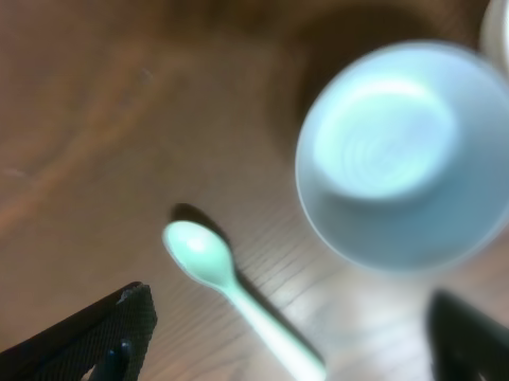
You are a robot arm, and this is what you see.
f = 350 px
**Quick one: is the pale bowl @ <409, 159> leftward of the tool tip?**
Nope

